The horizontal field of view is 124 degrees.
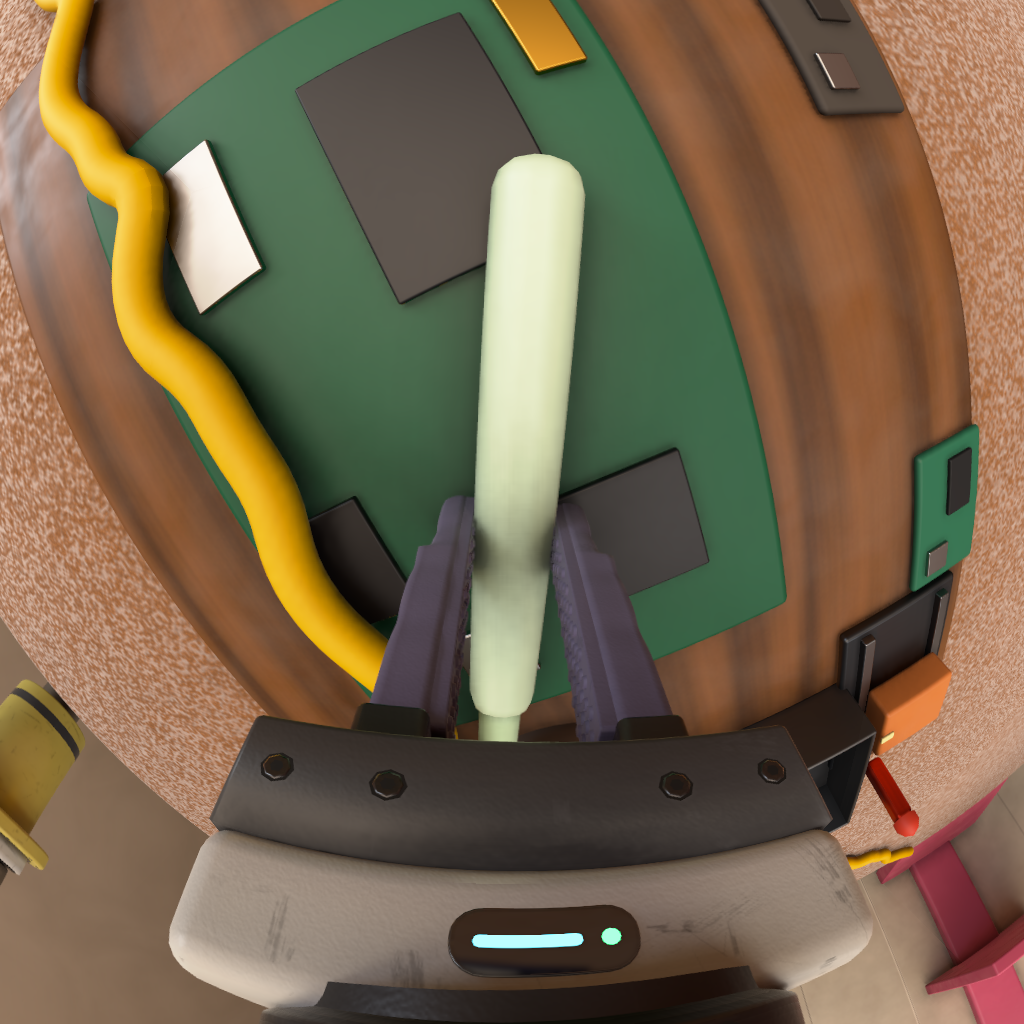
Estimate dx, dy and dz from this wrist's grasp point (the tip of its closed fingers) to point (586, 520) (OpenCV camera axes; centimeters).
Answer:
(2.4, 0.0, -1.5)

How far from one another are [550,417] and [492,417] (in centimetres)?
1.6

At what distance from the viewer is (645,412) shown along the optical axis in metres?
0.153

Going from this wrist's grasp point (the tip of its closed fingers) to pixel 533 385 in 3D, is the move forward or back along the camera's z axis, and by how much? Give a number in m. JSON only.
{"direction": "back", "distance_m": 0.045}

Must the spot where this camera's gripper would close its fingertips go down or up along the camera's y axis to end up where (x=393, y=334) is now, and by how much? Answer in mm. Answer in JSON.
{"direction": "up", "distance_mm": 59}

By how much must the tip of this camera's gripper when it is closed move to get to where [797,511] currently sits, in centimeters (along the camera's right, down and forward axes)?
(12.2, -0.3, 1.0)

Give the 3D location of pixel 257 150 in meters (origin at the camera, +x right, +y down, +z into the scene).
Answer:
(-0.086, -0.121, 0.110)

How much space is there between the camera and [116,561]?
7.73 inches

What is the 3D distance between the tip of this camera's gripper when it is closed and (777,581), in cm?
12.0

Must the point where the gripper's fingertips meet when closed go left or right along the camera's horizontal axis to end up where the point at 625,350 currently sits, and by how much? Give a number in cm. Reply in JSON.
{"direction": "right", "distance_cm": 3.6}

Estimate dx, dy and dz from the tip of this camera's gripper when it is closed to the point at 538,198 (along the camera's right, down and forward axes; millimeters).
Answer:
(7, -83, -66)

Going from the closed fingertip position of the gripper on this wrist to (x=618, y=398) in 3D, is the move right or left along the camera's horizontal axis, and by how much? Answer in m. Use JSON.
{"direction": "right", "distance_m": 0.035}

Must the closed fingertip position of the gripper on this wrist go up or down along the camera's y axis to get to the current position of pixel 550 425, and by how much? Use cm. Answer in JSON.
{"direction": "up", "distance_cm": 2.7}

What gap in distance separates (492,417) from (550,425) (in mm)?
16

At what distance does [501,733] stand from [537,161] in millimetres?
206

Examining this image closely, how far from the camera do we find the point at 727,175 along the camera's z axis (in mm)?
124

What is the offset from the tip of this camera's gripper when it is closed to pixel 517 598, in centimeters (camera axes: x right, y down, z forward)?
(0.2, 2.5, -1.7)

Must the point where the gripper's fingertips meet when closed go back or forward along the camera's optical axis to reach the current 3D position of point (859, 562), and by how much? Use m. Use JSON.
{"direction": "forward", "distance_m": 0.023}

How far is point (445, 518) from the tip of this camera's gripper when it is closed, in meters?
0.030

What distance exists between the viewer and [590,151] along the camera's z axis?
11.7 cm
